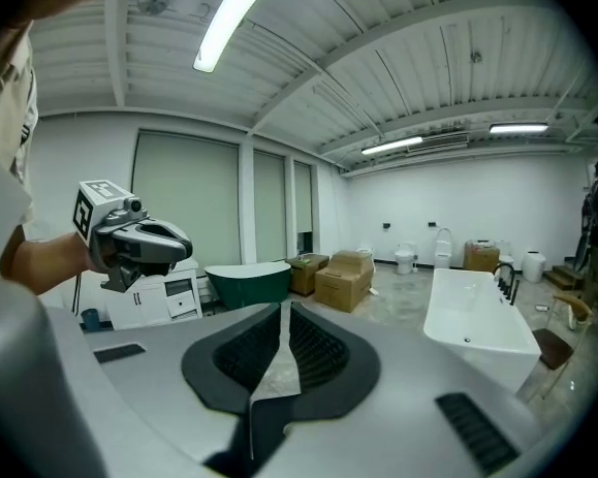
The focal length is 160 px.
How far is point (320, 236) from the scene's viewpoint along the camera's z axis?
3.731 meters

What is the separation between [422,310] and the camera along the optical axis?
68.81 inches

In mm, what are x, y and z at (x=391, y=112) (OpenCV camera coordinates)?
(1534, -1994, 1855)

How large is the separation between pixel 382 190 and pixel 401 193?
0.494 metres

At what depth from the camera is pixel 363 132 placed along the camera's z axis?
2469 mm

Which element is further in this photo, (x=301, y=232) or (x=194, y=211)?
(x=301, y=232)

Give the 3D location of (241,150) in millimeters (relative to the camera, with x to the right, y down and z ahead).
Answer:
(-947, -1462, 2239)

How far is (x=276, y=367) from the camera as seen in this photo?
114.4 cm

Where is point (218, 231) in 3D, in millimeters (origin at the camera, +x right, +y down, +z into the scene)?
(-1236, -99, 2224)

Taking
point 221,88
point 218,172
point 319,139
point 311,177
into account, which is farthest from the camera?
point 311,177

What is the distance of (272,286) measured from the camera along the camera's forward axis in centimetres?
208.6

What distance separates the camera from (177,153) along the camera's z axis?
1645 millimetres

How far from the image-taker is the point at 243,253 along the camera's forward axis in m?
2.457

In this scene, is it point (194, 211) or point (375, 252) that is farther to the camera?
point (375, 252)

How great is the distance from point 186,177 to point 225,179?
609 mm

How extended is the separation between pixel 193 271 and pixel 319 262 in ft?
6.159

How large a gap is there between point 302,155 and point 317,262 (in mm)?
2301

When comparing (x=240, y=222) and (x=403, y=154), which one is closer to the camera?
(x=240, y=222)

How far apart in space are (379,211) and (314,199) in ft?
5.938

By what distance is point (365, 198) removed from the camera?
13.602ft

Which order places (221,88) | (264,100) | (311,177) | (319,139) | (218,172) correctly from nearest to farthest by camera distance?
1. (221,88)
2. (264,100)
3. (218,172)
4. (319,139)
5. (311,177)

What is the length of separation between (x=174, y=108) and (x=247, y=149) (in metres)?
1.268

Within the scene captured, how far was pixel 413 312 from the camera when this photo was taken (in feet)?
5.748
